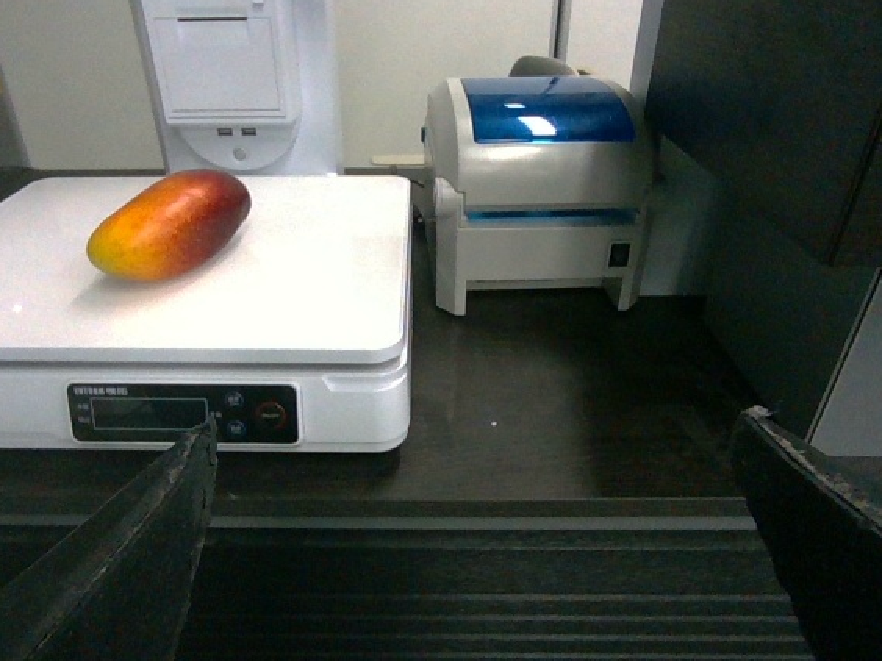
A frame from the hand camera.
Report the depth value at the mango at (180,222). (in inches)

15.6 inches.

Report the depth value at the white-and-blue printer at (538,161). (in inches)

18.8 inches.

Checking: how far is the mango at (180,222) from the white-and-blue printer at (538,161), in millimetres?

262 millimetres.

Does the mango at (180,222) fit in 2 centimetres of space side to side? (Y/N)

N.

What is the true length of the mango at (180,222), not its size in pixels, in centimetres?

10.9 centimetres.

